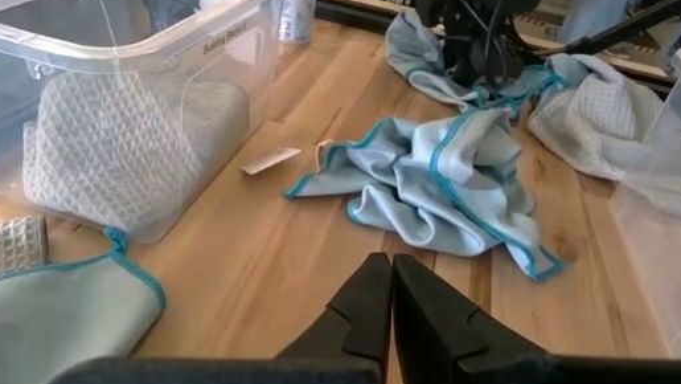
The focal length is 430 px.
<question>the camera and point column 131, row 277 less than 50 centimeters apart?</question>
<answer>yes</answer>
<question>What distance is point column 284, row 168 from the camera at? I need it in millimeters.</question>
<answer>Somewhere near 391 millimeters.</answer>
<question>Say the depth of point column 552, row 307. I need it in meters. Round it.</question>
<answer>Its depth is about 0.31 meters.</answer>
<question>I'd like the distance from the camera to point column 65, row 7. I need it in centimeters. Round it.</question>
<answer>It's roughly 36 centimeters from the lens.</answer>
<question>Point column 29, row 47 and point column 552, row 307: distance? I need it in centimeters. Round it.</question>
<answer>Roughly 35 centimeters in a straight line.</answer>
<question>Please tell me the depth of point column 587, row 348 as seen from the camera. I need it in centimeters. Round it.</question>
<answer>Depth: 29 centimeters.</answer>
